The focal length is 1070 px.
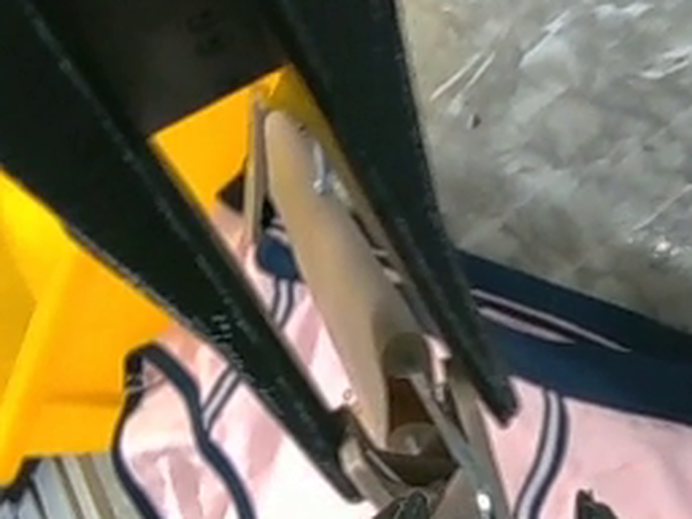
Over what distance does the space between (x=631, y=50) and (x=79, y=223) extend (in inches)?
7.46

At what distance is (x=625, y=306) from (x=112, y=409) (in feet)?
0.86

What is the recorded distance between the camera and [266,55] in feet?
0.64

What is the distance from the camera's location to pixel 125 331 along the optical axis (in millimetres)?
451

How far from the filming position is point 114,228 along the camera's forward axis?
0.15 meters

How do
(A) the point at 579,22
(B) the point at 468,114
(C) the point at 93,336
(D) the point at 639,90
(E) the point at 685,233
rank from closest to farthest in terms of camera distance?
(E) the point at 685,233
(D) the point at 639,90
(A) the point at 579,22
(B) the point at 468,114
(C) the point at 93,336

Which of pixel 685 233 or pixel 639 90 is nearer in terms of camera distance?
pixel 685 233

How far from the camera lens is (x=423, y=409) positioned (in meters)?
0.19

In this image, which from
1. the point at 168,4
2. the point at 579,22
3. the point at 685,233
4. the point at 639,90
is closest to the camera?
the point at 168,4

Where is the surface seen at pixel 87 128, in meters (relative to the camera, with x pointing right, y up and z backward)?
(-0.032, 0.016, -0.146)

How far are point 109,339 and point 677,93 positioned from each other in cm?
26.0

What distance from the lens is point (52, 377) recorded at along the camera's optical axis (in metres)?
0.44

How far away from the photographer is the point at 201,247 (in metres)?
0.16

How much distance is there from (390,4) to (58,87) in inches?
1.75

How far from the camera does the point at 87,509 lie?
20.15 inches

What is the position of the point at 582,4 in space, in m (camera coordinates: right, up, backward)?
(0.069, 0.074, -0.311)

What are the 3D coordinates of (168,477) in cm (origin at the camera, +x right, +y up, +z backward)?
(-7.1, -8.9, -44.1)

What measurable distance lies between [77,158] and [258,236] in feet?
0.86

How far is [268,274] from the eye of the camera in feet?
1.34

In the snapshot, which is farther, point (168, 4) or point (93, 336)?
point (93, 336)

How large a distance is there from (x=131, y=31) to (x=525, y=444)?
0.17 metres

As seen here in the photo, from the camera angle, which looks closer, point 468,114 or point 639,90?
point 639,90

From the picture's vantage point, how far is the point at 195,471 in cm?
42.8
